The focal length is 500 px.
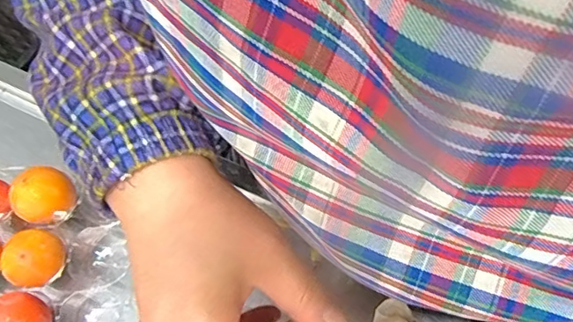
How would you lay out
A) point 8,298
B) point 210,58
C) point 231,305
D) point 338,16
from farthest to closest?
point 8,298, point 231,305, point 210,58, point 338,16

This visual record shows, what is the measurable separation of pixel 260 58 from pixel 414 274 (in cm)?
12.2

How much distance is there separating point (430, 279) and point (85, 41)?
0.653ft

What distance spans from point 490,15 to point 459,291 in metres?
0.148

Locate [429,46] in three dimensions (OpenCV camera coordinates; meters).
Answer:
(0.034, -0.027, 0.117)

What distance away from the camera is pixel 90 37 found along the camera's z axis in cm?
25.1

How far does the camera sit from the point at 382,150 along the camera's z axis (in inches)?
6.09

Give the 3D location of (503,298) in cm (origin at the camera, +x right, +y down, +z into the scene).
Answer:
(9.5, 6.0, 21.2)

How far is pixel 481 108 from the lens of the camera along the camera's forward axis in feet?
0.395

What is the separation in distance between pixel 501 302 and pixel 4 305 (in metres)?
0.310

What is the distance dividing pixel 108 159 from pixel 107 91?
0.101 feet

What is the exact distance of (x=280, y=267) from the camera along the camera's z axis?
235 millimetres

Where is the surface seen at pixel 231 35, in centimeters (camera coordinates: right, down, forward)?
(-1.8, -4.0, 16.6)

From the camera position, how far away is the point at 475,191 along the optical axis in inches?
5.55

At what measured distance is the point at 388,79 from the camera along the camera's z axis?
0.448ft

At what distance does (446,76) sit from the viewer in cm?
11.9

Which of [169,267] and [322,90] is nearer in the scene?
[322,90]

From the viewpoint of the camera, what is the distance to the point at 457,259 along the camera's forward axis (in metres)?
0.218

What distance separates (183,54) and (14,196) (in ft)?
0.768

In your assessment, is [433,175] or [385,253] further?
[385,253]

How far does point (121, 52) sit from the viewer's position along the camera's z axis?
245mm

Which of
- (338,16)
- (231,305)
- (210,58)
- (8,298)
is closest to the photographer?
(338,16)

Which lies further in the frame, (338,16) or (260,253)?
(260,253)
